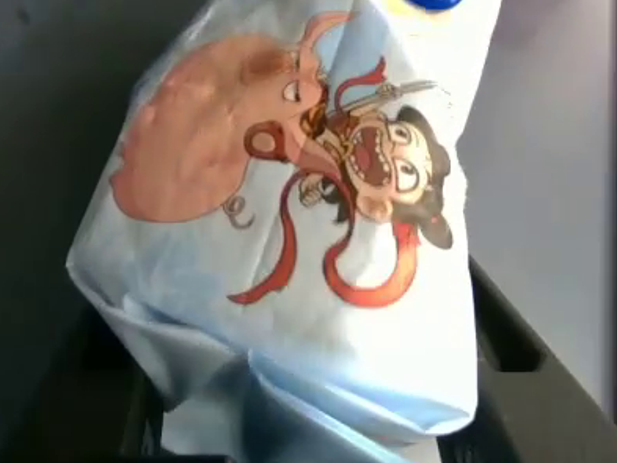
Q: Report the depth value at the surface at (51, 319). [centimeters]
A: Approximately 17.4 cm
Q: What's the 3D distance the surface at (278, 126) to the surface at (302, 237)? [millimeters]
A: Approximately 23 mm
